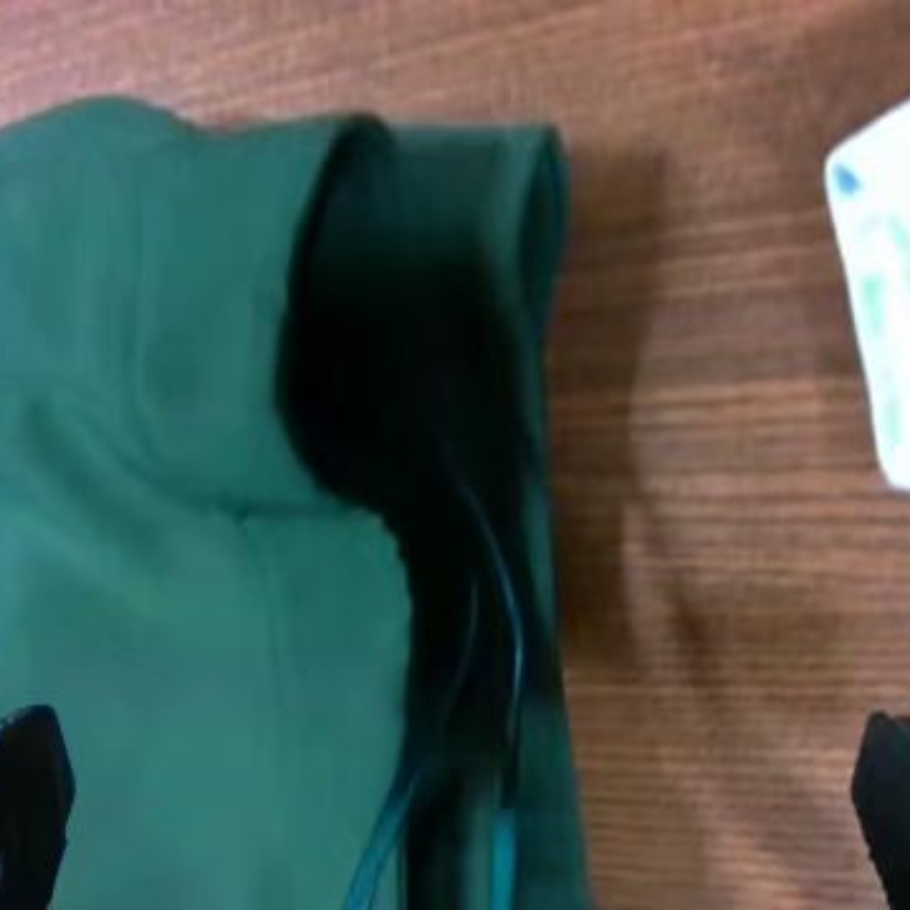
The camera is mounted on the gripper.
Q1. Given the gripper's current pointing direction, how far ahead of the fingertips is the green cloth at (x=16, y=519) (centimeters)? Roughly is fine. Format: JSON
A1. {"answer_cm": 9}

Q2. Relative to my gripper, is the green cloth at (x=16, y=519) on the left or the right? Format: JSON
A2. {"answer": "left"}

